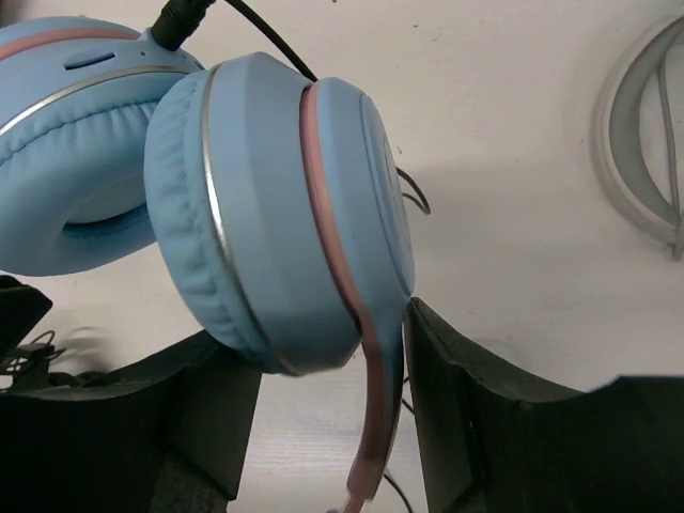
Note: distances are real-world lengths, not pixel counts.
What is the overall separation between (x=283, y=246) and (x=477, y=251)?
263 millimetres

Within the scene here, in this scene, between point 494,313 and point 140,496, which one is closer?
point 140,496

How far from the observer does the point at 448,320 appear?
332mm

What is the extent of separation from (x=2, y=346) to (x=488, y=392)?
0.650 ft

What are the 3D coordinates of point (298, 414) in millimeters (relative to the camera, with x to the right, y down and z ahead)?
(-44, 135, 350)

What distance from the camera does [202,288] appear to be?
0.308 feet

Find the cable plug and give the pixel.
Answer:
(176, 16)

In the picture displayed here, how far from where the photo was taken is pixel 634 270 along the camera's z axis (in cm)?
30.8

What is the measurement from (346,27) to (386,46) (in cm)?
4.0

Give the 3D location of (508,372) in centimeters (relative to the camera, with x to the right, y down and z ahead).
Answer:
(3.1, 2.4, 8.3)

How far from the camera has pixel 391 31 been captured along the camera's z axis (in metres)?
0.350

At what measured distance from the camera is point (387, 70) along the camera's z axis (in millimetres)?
349

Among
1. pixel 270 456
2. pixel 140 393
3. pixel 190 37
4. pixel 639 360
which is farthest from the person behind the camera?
pixel 190 37

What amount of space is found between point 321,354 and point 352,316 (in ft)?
0.042

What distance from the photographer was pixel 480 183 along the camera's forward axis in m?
0.332

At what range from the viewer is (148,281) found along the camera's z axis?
1.251 ft

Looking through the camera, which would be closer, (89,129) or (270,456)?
(89,129)

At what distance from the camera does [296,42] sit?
0.365 metres
